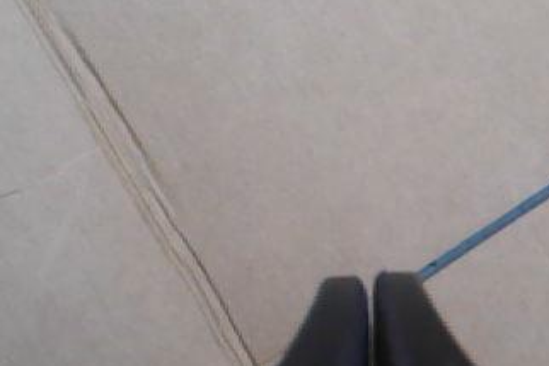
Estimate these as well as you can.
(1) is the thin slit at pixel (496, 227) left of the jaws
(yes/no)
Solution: No
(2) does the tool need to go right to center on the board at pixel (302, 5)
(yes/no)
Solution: No
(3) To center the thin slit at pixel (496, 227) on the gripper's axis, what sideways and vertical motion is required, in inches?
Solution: 1.7 right, 2.3 down
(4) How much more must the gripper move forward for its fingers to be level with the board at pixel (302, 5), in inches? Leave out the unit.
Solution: 7.0
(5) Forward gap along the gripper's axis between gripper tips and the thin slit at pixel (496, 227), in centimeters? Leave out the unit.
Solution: 14.1
